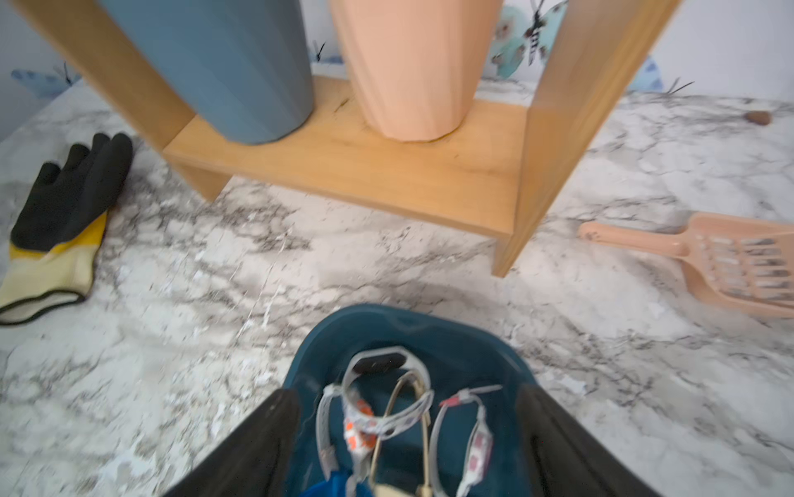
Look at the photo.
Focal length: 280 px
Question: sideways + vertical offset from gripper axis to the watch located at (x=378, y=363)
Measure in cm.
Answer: Left by 1.7cm / down by 8.8cm.

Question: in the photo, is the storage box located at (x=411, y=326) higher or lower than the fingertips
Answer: Higher.

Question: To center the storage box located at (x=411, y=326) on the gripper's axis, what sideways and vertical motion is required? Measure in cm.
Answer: Right by 0.9cm / down by 5.3cm.

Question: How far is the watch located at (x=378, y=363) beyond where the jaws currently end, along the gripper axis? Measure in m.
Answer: 0.096m.

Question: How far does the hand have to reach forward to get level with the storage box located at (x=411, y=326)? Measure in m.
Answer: 0.096m.

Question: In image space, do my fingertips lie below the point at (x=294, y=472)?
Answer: No.

